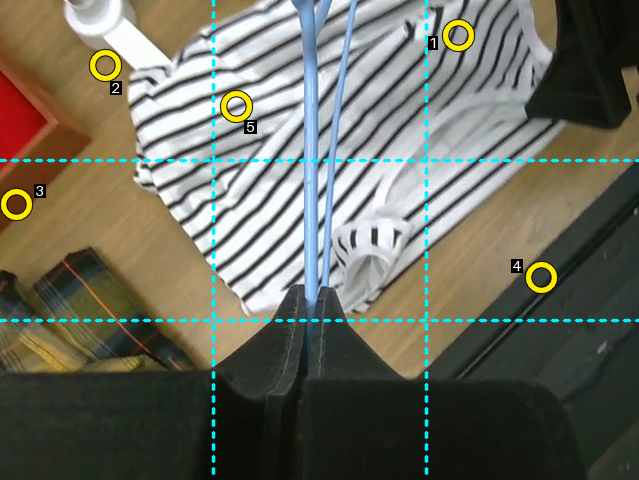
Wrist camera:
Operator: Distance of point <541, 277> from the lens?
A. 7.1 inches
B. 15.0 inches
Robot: B
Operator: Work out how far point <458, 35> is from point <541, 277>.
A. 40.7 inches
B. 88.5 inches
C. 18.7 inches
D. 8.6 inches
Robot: D
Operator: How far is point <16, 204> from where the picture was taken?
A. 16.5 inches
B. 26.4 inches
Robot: A
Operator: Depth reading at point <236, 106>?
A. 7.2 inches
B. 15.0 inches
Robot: B
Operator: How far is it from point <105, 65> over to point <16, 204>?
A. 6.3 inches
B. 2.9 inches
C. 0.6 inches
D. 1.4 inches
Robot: A
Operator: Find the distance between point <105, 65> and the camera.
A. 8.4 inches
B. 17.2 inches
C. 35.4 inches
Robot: B
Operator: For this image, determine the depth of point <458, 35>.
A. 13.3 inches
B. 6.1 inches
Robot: A
